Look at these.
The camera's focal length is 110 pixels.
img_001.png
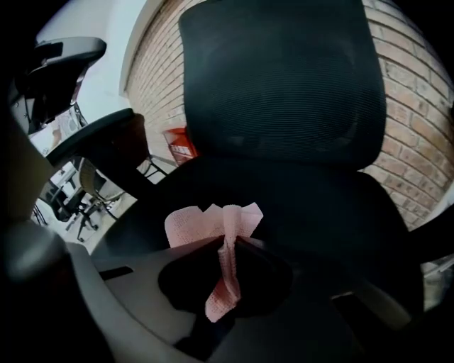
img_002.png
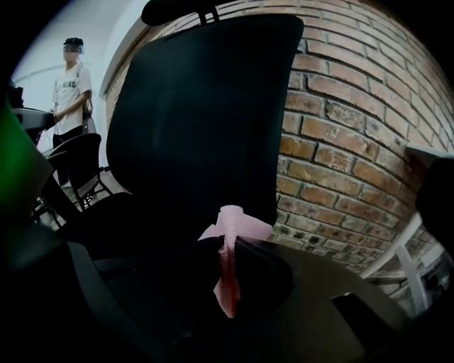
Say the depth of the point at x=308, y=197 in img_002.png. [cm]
28.2
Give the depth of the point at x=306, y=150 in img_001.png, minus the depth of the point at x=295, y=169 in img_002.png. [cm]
-7.9
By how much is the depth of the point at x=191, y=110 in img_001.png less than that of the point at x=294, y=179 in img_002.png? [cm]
5.1
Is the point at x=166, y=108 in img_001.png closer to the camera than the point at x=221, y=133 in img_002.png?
no
